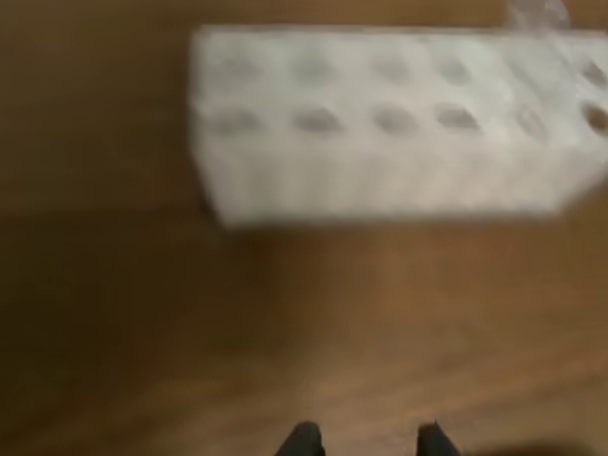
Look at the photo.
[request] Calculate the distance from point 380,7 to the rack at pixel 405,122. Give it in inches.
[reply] 6.0
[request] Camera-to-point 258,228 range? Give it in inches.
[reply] 12.1
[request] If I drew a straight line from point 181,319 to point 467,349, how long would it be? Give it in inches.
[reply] 5.8
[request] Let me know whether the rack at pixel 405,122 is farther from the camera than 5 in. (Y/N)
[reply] Y
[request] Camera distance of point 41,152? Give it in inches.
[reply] 12.4
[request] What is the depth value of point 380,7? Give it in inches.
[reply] 13.8
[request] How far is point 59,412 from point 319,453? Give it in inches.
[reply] 9.0
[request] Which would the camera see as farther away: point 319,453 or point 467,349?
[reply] point 467,349
